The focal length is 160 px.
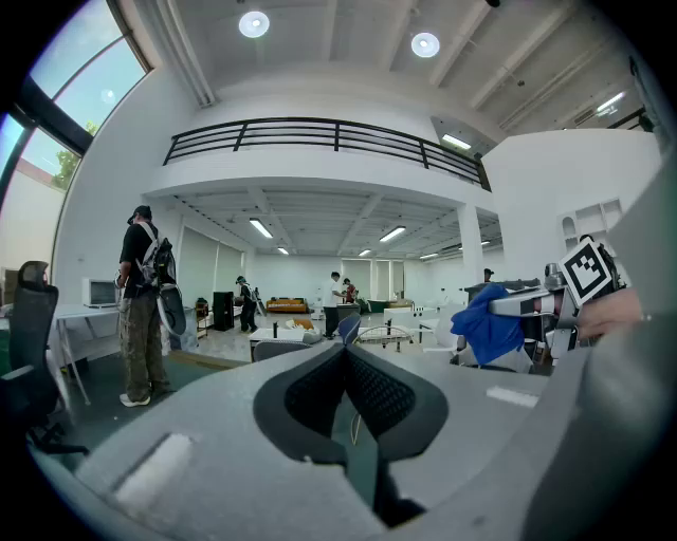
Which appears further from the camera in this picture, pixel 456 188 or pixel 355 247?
pixel 355 247

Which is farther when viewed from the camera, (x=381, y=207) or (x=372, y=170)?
(x=381, y=207)

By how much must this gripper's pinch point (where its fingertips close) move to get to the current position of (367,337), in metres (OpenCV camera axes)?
(0.301, 0.760, 1.671)

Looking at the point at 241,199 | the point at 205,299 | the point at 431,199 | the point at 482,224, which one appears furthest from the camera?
the point at 205,299

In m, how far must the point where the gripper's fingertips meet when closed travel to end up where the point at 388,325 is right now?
1.891

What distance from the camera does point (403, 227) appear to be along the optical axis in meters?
3.276

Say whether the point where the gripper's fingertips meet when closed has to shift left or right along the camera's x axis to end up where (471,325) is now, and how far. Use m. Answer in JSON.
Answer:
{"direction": "right", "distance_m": 0.206}

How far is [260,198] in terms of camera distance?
2.396 meters

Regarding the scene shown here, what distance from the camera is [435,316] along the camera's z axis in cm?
433.1

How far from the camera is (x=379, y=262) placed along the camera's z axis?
5629mm

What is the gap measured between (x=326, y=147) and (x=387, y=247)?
3.643m

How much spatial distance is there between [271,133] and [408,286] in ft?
18.690

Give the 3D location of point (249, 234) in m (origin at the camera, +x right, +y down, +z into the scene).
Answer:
(-2.998, -1.129, 4.739)

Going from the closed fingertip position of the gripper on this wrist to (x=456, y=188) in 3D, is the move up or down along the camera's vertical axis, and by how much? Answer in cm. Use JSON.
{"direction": "up", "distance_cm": 134.4}

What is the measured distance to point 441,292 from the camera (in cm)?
544.5

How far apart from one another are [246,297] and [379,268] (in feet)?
14.036

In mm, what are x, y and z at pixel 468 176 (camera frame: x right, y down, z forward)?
(2467, -1789, 2380)

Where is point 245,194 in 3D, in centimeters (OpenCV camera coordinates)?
(-169.5, -131.5, 246.0)

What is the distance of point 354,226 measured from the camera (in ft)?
12.719

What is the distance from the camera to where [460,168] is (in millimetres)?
2382

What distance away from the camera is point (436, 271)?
5530mm

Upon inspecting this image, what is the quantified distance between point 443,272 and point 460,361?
217.91 inches

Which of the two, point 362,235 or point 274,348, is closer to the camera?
point 274,348

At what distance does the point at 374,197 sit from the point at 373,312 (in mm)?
4306

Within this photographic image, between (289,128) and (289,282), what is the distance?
4622 millimetres

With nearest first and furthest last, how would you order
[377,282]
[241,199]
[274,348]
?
[274,348] → [241,199] → [377,282]

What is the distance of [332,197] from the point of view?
267.4cm
